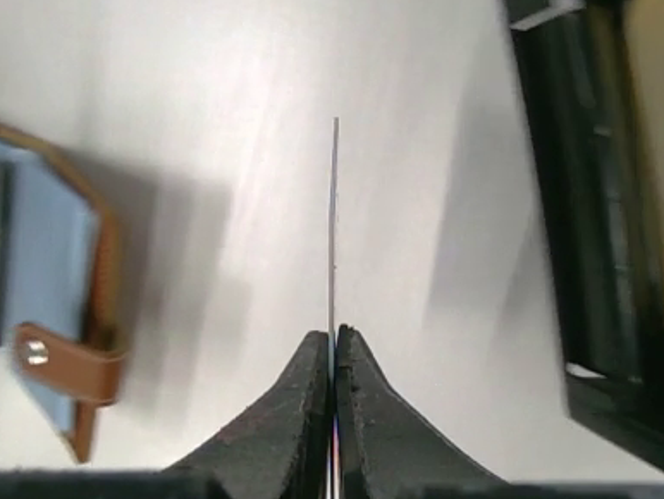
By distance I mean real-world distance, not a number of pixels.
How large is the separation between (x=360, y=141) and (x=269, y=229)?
48 mm

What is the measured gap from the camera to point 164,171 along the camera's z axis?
0.257 metres

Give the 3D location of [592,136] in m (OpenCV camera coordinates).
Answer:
(0.061, -0.026, 0.156)

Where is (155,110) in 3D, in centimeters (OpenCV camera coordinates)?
(-6.5, -5.2, 25.3)

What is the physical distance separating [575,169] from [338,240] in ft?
0.305

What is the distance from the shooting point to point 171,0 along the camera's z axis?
0.786 feet

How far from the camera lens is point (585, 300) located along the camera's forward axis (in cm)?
16.7

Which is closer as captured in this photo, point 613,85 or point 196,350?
point 613,85

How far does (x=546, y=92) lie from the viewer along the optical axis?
0.163 metres

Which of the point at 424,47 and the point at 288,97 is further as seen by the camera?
the point at 288,97

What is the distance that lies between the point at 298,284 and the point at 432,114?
0.077 metres

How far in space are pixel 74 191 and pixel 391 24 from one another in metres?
0.126

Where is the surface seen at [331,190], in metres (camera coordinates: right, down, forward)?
(0.000, -0.020, 0.230)

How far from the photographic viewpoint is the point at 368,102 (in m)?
0.218

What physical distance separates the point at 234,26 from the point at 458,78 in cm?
8.0

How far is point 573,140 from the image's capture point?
16.0cm

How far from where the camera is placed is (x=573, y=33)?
154 mm

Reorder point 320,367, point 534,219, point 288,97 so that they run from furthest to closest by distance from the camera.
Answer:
point 288,97 → point 534,219 → point 320,367

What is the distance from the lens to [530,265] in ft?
0.680

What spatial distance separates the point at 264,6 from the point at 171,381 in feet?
0.497

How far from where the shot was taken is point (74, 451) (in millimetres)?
261

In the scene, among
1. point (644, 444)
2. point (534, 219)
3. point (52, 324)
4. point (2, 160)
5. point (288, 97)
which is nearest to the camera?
point (644, 444)

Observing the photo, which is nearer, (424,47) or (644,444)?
(644,444)
